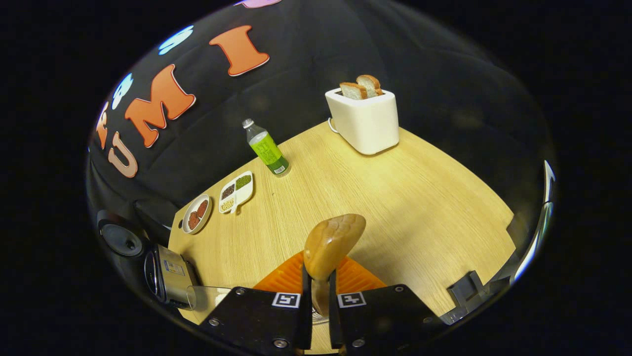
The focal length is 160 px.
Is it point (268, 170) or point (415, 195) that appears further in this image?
point (268, 170)

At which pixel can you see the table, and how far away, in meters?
(395, 198), 0.285 meters

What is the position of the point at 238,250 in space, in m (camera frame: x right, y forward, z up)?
(-0.198, 0.334, -0.198)

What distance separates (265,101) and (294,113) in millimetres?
133

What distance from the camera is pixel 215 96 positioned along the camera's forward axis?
422 millimetres

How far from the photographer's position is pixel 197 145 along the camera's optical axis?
51.9 cm

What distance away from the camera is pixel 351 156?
419mm

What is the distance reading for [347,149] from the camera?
448mm

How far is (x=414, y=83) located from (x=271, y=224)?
0.81m

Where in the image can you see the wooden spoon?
(331, 242)

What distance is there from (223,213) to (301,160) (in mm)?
332

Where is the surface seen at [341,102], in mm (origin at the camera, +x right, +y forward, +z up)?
(57, 318, 203)

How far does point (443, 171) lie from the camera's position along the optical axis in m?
0.27

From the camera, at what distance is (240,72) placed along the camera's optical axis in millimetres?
394

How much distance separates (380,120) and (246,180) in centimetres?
45.9

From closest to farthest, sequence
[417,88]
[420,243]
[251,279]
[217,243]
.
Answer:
[420,243], [251,279], [217,243], [417,88]

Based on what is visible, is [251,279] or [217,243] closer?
[251,279]

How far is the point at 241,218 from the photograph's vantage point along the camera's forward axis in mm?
413

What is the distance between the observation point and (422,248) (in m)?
0.20
